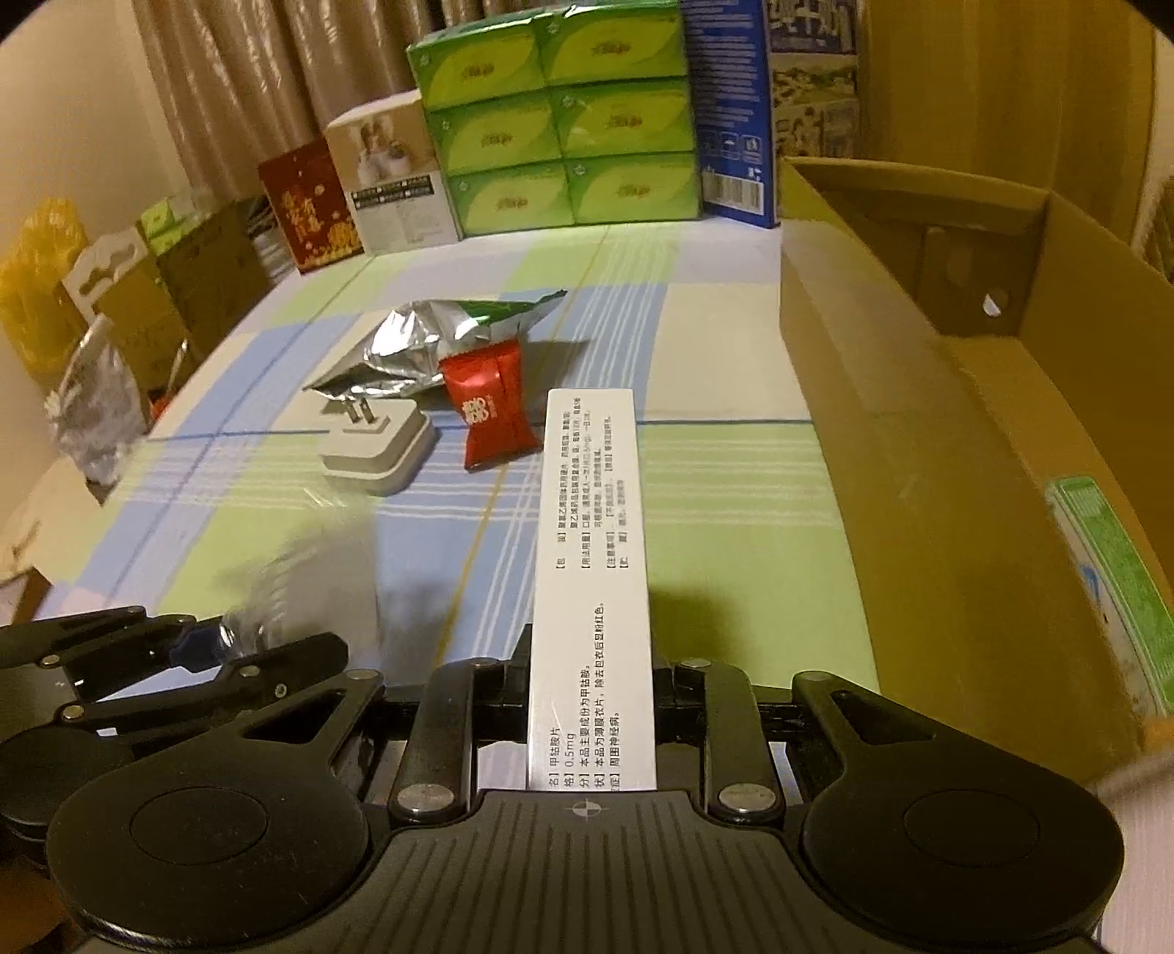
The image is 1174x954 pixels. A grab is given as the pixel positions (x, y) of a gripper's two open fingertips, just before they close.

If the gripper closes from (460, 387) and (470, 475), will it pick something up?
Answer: No

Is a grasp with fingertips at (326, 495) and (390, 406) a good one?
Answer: Yes

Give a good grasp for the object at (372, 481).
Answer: [[319, 477], [437, 413]]

